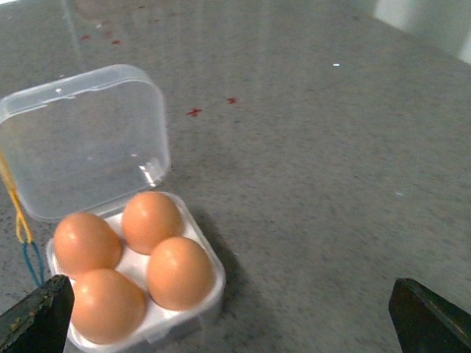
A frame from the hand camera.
[request] How much reach is still needed along the approach axis to get level with the box @ x=207, y=304?
[reply] 9.5 centimetres
[request] Determine the vertical component, in the gripper camera image, of the box @ x=207, y=304's offset from the gripper's pointing line.
[reply] 10.0 centimetres down
